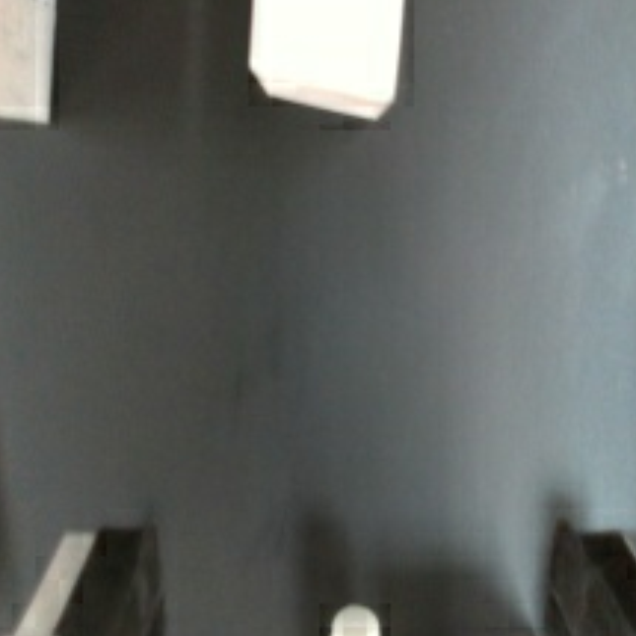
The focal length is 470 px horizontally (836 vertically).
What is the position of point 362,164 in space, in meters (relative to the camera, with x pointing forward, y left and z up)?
(0.128, -0.012, 0.024)

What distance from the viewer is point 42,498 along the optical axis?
0.456 ft

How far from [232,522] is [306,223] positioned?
0.054m

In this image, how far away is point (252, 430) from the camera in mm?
136

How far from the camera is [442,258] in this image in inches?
5.10

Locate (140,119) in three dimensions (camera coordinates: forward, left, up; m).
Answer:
(0.128, 0.048, 0.030)

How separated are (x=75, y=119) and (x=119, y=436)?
0.051 meters

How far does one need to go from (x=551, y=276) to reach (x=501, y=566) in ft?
0.163

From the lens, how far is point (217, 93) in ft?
0.416

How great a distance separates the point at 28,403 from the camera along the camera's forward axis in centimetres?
13.6

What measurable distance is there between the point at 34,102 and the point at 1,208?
2.2 cm

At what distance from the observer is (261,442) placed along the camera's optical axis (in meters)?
0.136

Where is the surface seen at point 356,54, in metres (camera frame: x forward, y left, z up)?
(0.097, -0.008, 0.031)

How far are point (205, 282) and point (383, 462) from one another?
0.192ft

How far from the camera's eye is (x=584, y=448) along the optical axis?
0.134m

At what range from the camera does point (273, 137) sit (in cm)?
12.8

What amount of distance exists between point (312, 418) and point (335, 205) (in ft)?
0.115

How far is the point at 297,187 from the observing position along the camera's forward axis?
12.9 cm
